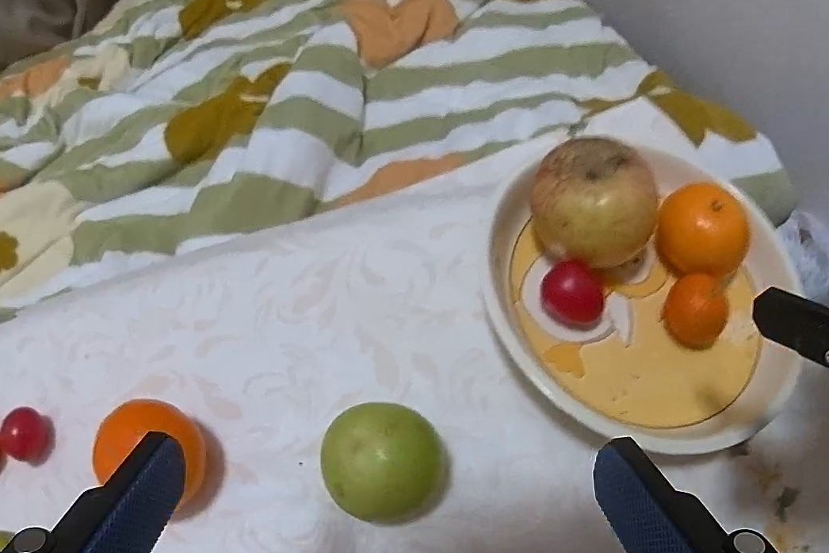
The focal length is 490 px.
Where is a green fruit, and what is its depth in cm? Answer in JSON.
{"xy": [380, 451], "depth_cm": 18.1}
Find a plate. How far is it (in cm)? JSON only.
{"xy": [767, 266], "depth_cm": 23.6}
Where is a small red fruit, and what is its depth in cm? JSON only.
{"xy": [569, 287], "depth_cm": 23.2}
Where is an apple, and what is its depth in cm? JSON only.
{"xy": [595, 197], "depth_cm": 21.7}
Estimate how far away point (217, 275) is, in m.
0.29
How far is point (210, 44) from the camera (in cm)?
77.5
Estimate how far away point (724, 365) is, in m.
0.22
